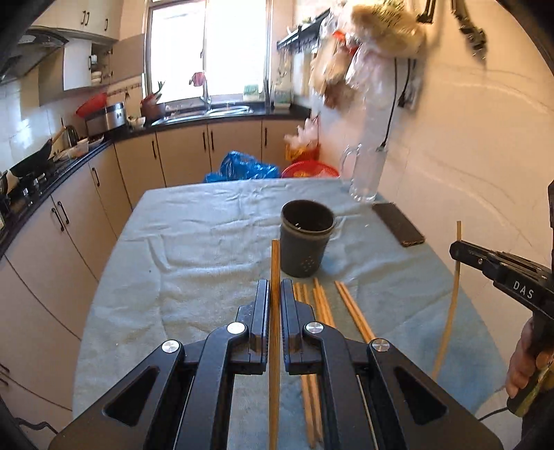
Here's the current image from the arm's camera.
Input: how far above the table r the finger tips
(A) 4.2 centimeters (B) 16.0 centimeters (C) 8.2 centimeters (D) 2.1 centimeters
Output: (B) 16.0 centimeters
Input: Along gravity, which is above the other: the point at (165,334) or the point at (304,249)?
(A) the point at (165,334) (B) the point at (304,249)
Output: (B) the point at (304,249)
